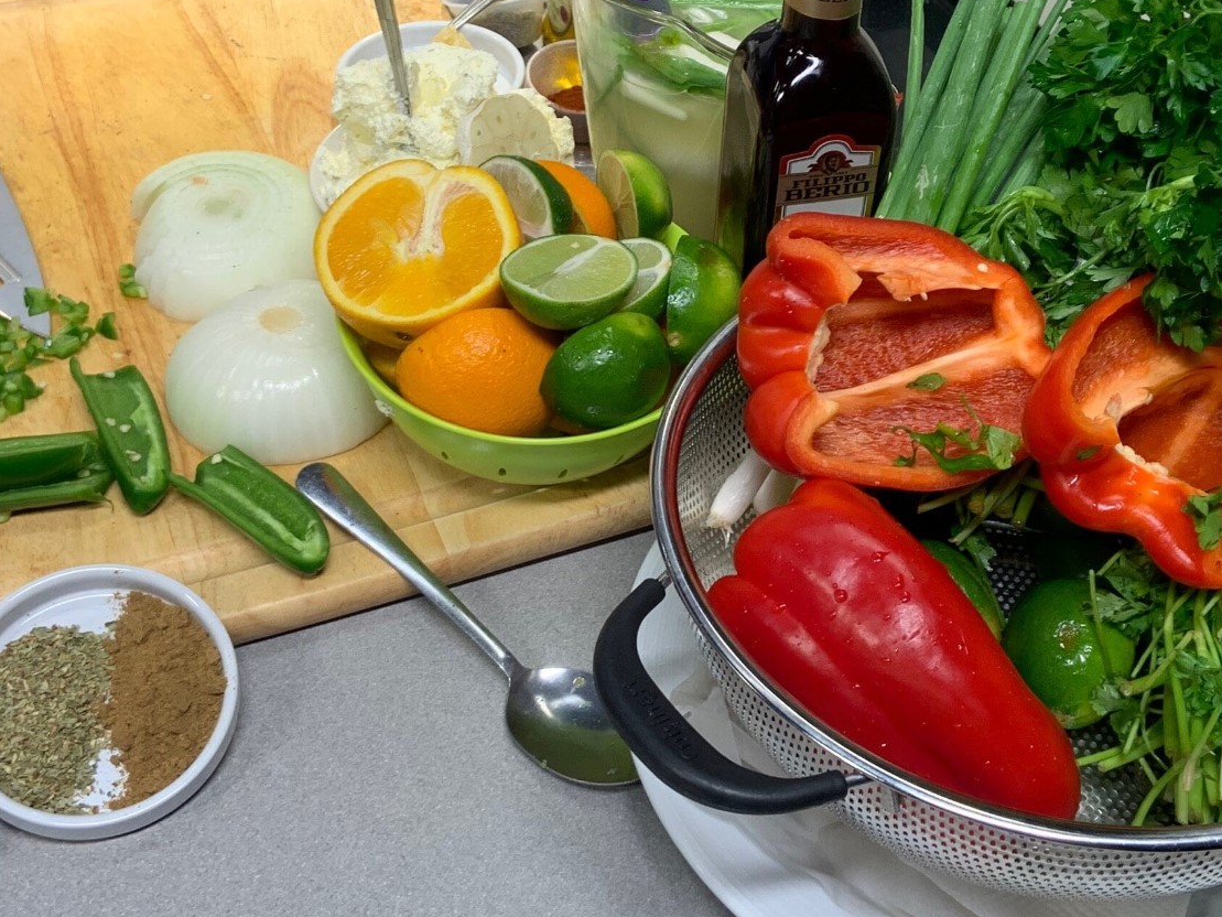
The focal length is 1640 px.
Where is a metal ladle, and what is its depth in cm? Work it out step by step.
Location: (532, 693)
Edge pixels: (309, 465), (629, 783)
Size in pixels = sqrt((629 - 309)^2 + (783 - 465)^2) = 451 px
Actual size: about 17.0 cm
Distance = focal length * actual size / size in pixels = 1640 * 17.0 / 451 = 61.8 cm
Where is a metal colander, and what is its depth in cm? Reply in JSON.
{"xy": [909, 798], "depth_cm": 48.7}
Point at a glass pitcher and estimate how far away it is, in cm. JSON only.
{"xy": [682, 40], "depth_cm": 69.7}
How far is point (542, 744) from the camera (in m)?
0.611
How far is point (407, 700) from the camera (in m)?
0.637
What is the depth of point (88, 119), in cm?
85.8
